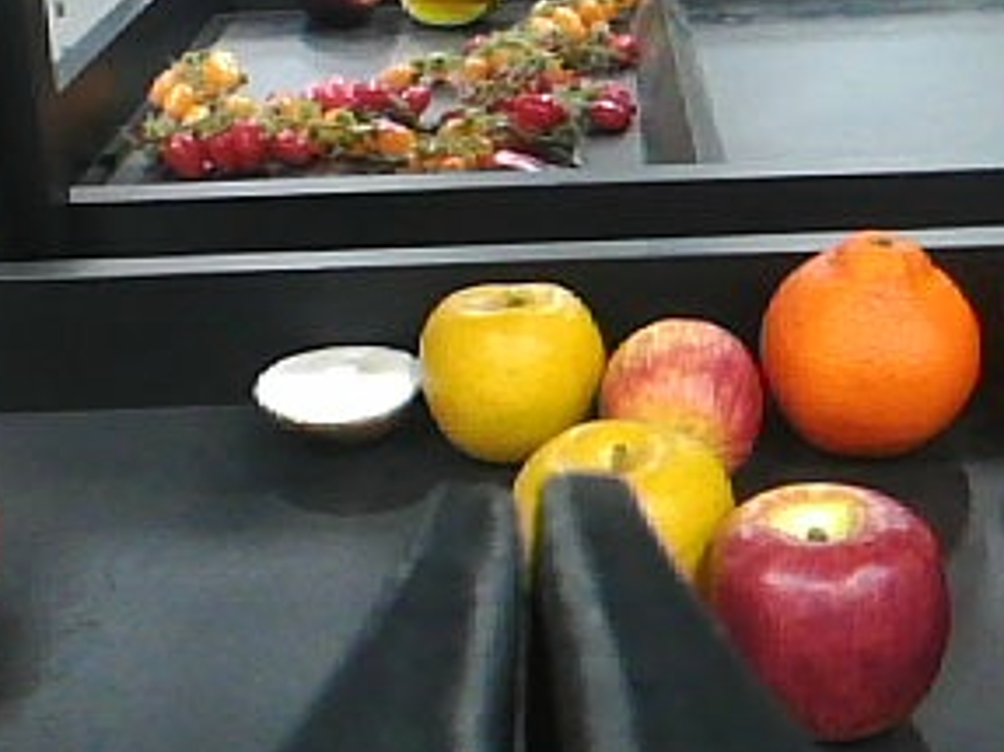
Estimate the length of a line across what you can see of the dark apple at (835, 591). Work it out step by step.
True span ≈ 8.2 cm
Endpoints: (752, 499), (925, 691)
Apparent span = √((925 - 752)² + (691 - 499)²) = 258 px
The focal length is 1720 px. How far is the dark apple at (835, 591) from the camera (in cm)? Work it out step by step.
Depth = focal length × true span / apparent span = 1720 × 8.2 / 258 = 54.7 cm
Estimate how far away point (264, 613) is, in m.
0.668
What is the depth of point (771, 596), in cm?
55.8
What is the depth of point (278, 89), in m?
1.376
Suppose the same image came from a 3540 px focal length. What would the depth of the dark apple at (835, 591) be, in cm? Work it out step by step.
Depth = focal length × true span / apparent span = 3540 × 8.2 / 258 = 112.5 cm
